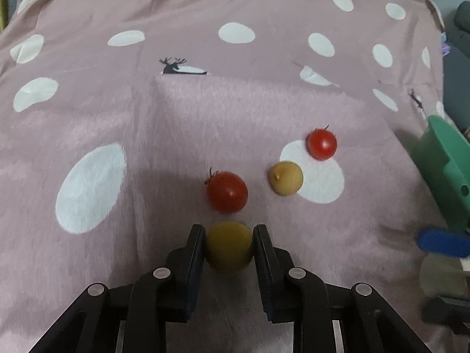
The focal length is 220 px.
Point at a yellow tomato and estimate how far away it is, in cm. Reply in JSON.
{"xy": [284, 178], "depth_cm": 16.4}
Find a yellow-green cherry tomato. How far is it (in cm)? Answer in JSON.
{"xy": [228, 246], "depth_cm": 10.4}
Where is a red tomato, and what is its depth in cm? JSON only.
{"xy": [227, 192], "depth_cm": 14.3}
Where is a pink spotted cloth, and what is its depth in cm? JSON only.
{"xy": [123, 114], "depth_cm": 16.7}
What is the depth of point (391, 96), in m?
0.391
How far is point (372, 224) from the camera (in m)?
0.168
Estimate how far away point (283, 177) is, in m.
0.164
